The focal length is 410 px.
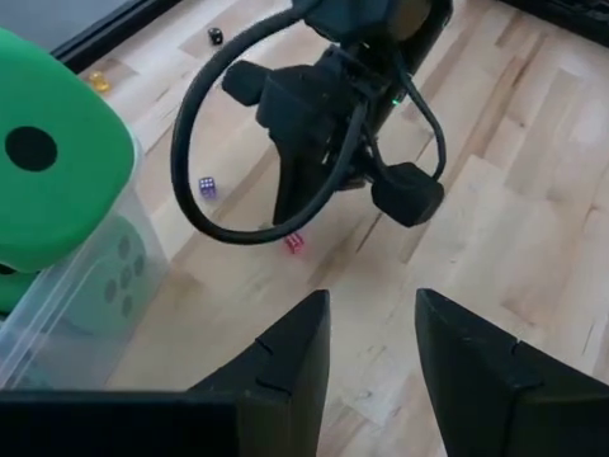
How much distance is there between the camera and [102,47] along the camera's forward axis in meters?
0.478

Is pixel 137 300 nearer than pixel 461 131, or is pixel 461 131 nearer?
pixel 137 300

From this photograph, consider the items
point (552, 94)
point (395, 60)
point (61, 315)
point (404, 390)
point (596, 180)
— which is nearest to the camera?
point (61, 315)

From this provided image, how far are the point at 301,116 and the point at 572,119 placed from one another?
387 mm

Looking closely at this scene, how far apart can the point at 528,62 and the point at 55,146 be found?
0.536 m

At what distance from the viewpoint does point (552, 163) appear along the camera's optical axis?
425mm

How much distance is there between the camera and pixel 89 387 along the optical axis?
0.975 feet

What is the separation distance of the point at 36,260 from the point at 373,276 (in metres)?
0.252

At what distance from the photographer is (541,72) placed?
0.492m

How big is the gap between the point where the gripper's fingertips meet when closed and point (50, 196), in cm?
14.0

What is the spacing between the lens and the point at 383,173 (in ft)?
0.900

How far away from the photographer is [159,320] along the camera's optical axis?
0.340 metres

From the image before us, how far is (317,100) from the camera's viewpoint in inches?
9.49

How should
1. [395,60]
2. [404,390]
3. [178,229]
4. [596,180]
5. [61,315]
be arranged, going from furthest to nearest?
1. [596,180]
2. [178,229]
3. [404,390]
4. [395,60]
5. [61,315]

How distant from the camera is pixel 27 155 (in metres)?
0.165

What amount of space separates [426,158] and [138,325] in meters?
0.313

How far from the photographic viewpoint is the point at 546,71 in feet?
1.618

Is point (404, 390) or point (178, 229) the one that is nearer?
point (404, 390)

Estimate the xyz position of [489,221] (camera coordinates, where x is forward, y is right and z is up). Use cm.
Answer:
(38.8, 18.1, 0.7)

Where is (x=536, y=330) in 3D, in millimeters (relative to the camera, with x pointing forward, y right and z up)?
(337, 200, -88)

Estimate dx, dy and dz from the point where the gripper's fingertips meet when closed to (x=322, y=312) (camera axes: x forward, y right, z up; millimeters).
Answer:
(-19, -15, 2)

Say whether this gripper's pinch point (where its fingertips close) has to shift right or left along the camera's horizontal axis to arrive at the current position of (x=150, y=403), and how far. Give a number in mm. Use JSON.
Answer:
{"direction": "left", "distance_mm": 32}

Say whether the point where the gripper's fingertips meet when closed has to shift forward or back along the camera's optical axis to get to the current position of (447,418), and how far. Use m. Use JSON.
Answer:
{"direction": "back", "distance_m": 0.027}

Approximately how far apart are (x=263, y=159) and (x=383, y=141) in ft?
0.420

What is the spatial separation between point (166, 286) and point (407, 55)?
0.260m

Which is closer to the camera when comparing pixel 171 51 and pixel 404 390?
pixel 404 390

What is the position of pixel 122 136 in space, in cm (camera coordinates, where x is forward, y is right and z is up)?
(19.6, -8.3, 4.2)
